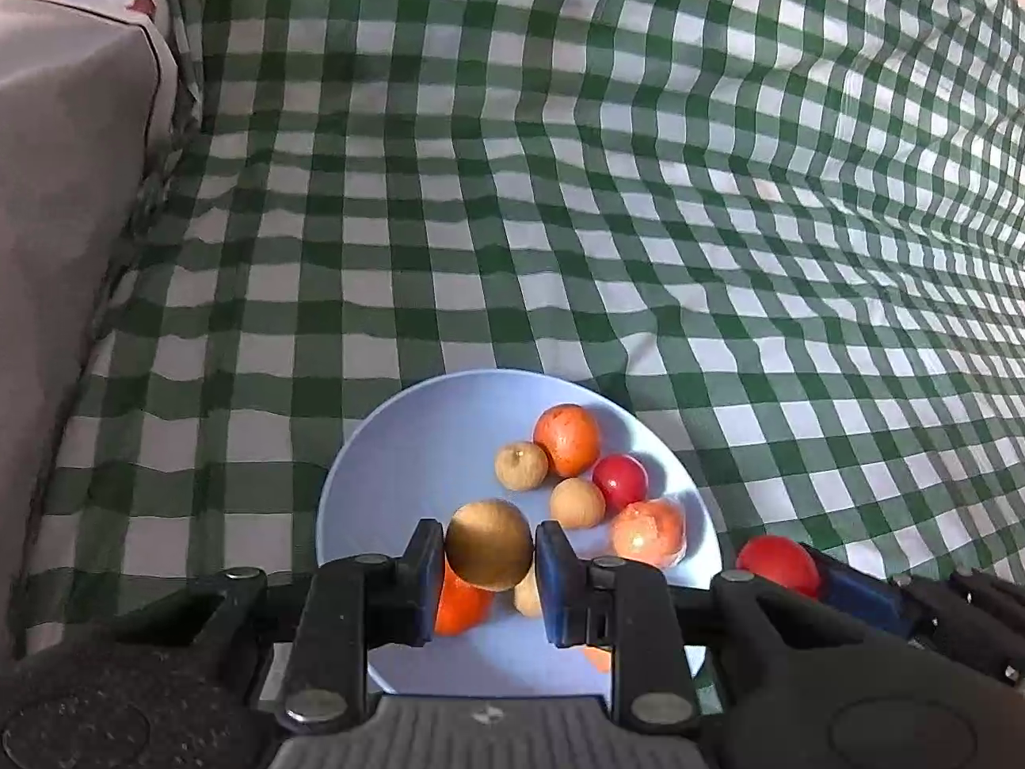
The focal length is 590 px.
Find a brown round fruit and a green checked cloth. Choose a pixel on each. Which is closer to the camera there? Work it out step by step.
Brown round fruit: pixel (489, 544), depth ≈ 13.2 cm
Green checked cloth: pixel (717, 147), depth ≈ 54.3 cm
Compare the depths: 13.2 < 54.3
Closer to the camera: brown round fruit
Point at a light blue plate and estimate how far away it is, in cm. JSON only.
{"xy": [422, 455], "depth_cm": 28.2}
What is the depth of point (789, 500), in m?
0.330
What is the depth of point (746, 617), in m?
0.080
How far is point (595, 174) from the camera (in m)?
0.495
